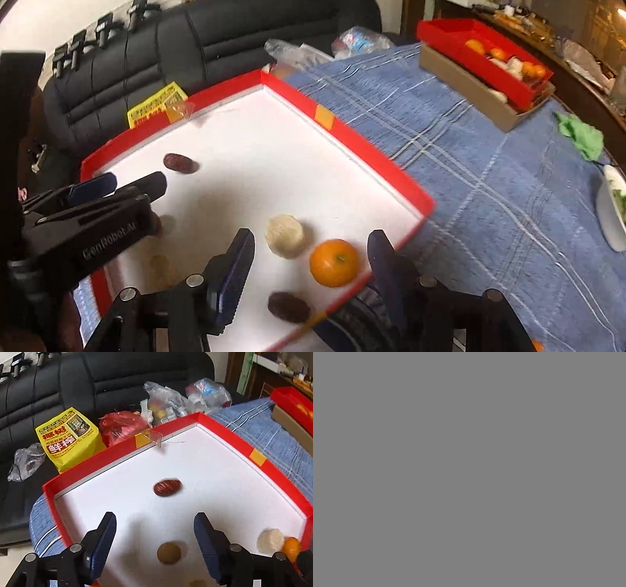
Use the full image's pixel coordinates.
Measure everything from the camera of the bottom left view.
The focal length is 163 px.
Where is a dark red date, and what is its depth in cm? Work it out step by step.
Pixel: (167, 488)
Opposite edges: (155, 493), (180, 481)
Size in pixels = sqrt((180 - 155)^2 + (493 - 481)^2) = 28 px
Actual size: about 3.1 cm
Distance = focal length * actual size / size in pixels = 163 * 3.1 / 28 = 18.0 cm
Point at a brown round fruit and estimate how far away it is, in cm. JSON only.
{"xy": [169, 553], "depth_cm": 12.5}
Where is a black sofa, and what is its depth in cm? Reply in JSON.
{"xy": [125, 366], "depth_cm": 79.2}
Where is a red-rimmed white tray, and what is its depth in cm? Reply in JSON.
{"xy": [280, 477], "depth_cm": 18.8}
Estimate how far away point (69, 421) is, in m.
0.660
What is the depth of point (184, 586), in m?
0.112
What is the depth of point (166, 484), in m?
0.171
